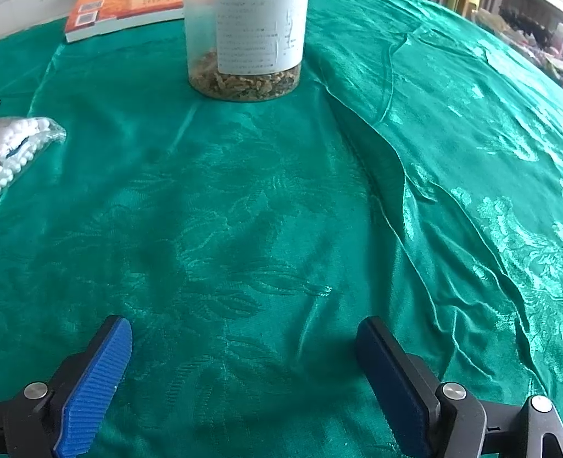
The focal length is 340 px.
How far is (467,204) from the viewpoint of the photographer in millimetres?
170

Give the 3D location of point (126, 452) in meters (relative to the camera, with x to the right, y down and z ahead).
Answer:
(-0.049, 0.075, 0.086)

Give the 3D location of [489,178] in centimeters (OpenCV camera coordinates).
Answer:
(13.6, -3.2, 19.0)

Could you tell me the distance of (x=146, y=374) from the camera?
0.10m

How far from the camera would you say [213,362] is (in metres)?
0.11

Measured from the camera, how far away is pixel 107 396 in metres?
0.08

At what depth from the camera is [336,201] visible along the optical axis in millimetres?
162

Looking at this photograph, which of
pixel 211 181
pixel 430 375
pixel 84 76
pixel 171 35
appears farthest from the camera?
pixel 171 35

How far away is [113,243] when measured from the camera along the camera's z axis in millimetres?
137

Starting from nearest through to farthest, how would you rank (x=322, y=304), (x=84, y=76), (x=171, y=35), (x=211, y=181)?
(x=322, y=304) < (x=211, y=181) < (x=84, y=76) < (x=171, y=35)

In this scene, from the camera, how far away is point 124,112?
0.20 metres

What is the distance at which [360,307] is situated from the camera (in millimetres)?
129

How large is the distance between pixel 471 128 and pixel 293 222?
177mm

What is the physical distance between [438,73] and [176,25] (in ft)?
0.91

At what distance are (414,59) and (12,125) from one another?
0.35 metres

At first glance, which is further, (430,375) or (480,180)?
(480,180)

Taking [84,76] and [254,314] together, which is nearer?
[254,314]

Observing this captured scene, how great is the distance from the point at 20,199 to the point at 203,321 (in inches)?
5.15

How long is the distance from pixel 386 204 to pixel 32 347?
0.17 meters

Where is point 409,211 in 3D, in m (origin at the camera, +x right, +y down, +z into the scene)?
(0.063, -0.009, 0.159)

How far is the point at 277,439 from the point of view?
0.314 feet

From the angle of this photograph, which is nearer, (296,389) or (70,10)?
(296,389)

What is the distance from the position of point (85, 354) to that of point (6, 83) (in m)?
0.34
